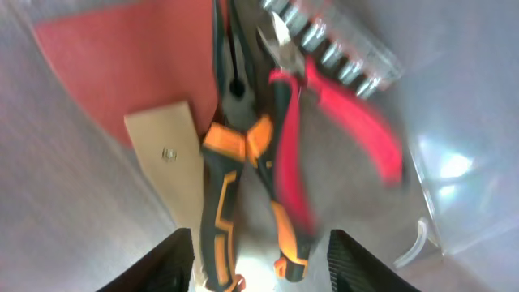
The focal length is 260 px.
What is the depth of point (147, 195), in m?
0.169
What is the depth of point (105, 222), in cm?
17.5
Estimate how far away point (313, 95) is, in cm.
14.0
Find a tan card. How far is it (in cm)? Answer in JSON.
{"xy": [174, 154], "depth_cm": 13.9}
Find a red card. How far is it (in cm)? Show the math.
Position in the image: (122, 73)
Opposite edges: (66, 87), (212, 57)
Span in the image = √((212 − 66)² + (87 − 57)²) = 149 px
Physical span ≈ 7.9 cm
Depth = focal length × physical span ÷ span in the image = 260 × 7.9 ÷ 149 = 13.8 cm
